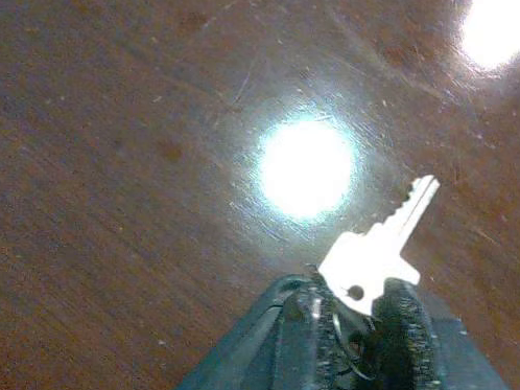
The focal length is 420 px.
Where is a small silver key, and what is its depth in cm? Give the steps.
Position in the image: (376, 250)
Edge pixels: (375, 224), (418, 282)
Span in the image = √((418 − 375)² + (282 − 224)²) = 72 px
Real span ≈ 2.0 cm
Depth = focal length × real span ÷ span in the image = 420 × 2.0 ÷ 72 = 11.7 cm
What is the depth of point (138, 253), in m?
0.11
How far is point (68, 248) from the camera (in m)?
0.10
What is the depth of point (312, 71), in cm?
13.0
